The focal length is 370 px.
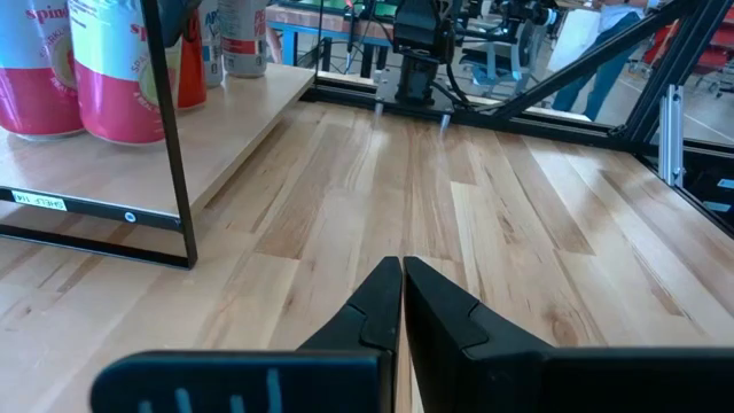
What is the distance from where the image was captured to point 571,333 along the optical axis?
0.26m

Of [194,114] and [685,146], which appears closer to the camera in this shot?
[194,114]

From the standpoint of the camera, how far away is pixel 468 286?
0.950 ft

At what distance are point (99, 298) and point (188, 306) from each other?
55 mm

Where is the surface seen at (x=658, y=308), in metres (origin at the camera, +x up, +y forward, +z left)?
(-0.080, 0.299, -0.236)

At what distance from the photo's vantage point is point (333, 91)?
598mm

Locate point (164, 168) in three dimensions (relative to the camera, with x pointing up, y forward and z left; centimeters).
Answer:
(3.2, 28.7, 15.9)

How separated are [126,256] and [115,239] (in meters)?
0.02

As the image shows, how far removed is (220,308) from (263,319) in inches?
1.13

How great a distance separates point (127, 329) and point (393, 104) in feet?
1.55

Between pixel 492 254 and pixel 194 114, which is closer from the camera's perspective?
pixel 492 254

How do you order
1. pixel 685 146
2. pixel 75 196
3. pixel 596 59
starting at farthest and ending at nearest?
pixel 685 146 > pixel 596 59 > pixel 75 196

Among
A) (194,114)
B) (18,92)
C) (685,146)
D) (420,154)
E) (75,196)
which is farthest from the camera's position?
(685,146)

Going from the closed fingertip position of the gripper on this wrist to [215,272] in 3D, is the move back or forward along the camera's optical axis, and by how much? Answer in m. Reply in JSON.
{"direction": "forward", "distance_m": 0.153}

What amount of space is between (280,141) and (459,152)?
24.0cm

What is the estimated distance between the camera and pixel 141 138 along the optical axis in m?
0.29

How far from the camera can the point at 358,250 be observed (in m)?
0.31

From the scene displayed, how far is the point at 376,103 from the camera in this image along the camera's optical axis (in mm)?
588

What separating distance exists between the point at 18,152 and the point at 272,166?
202 millimetres

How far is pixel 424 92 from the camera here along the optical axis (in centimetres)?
58.0

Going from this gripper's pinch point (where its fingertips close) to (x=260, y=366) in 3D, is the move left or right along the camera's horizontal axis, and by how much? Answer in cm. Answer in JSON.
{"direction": "left", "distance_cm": 2.0}

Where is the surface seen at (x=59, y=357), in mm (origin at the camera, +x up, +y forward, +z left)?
(-79, 195, 165)

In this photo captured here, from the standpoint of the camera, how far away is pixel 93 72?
257 millimetres

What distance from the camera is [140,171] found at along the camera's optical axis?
277mm

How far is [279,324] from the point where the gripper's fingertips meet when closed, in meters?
0.15

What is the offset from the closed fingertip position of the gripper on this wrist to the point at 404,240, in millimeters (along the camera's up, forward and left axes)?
(-8, 216, -20)

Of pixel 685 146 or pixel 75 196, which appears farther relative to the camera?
pixel 685 146
